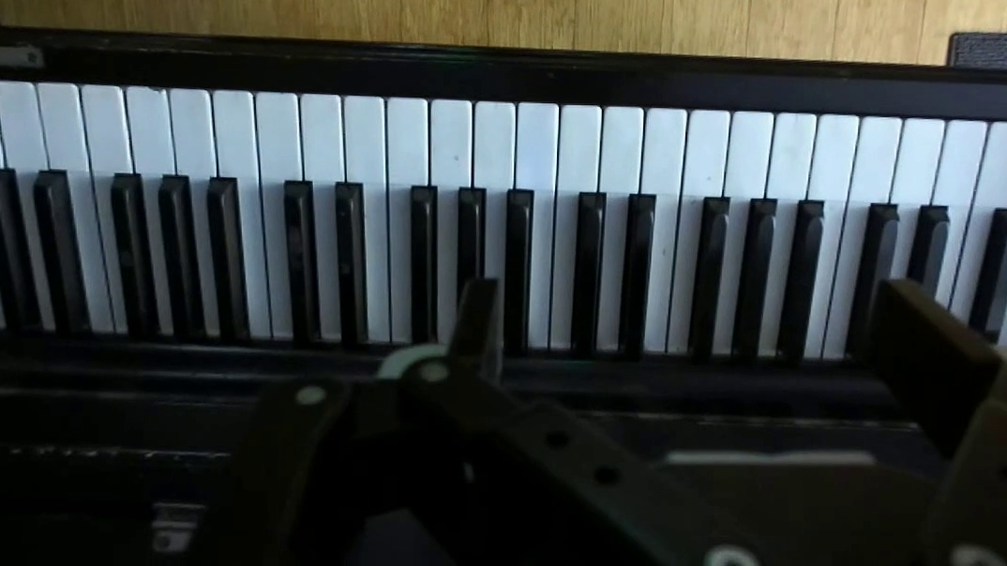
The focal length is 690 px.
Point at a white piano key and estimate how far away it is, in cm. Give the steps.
Location: (709, 124)
Endpoints: (683, 353), (710, 110)
Size in the image = sqrt((710 - 683)^2 + (353 - 110)^2) = 244 px
Physical size ≈ 14.4 cm
Distance = focal length * physical size / size in the image = 690 * 14.4 / 244 = 40.7 cm
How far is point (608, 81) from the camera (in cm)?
38.1
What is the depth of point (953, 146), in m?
0.379
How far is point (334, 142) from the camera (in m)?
0.380
